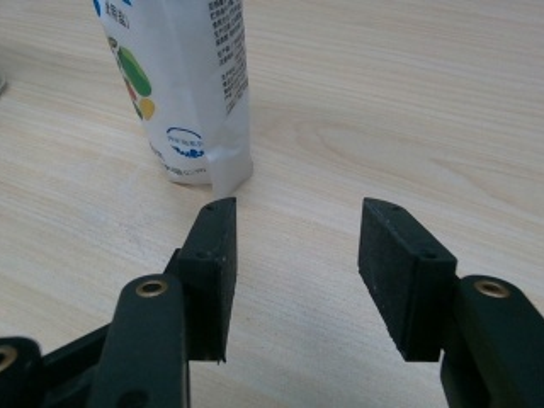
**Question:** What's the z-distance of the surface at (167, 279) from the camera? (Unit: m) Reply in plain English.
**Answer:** The surface at (167, 279) appears at a camera distance of 0.071 metres.

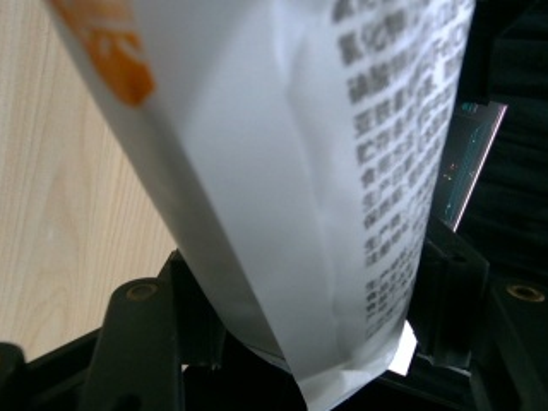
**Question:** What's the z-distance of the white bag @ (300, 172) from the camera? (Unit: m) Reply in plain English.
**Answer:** The white bag @ (300, 172) appears at a camera distance of 0.049 metres.

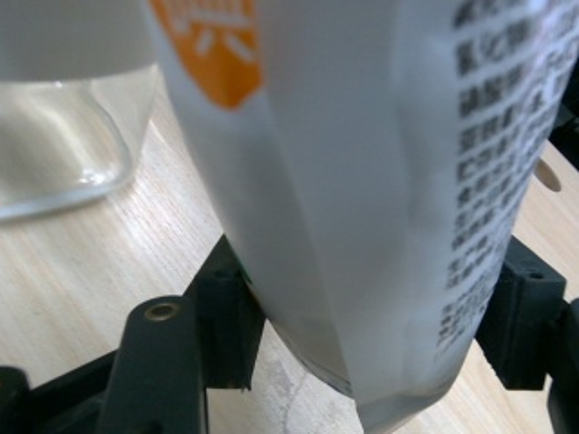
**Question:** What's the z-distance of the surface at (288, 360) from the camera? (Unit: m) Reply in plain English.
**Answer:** The surface at (288, 360) appears at a camera distance of 0.163 metres.

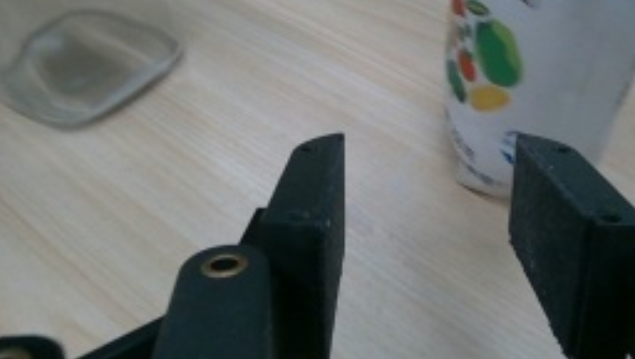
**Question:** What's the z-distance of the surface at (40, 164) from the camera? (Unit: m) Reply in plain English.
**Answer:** The surface at (40, 164) appears at a camera distance of 0.214 metres.

